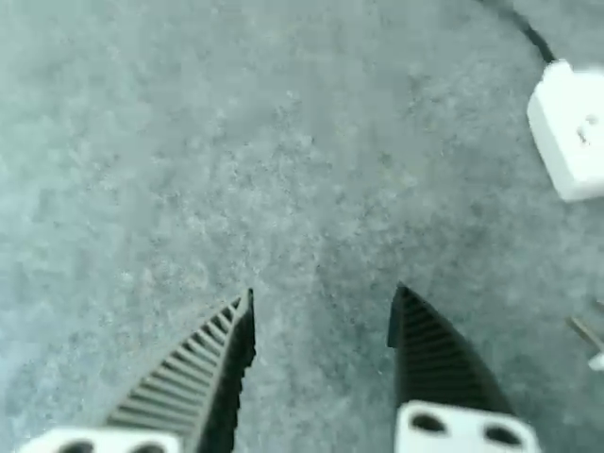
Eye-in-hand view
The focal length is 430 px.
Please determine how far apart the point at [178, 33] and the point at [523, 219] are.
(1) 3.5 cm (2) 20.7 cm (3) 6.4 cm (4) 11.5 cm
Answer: 2
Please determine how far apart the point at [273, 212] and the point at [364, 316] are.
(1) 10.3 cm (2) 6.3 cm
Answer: 2
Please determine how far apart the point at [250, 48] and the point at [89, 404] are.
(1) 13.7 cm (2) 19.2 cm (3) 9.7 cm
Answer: 2
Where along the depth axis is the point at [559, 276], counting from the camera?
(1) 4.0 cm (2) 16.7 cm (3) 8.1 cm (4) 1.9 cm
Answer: 2
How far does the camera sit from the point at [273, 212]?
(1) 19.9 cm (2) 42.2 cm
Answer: 1
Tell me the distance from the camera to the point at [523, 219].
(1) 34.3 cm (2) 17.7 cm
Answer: 2
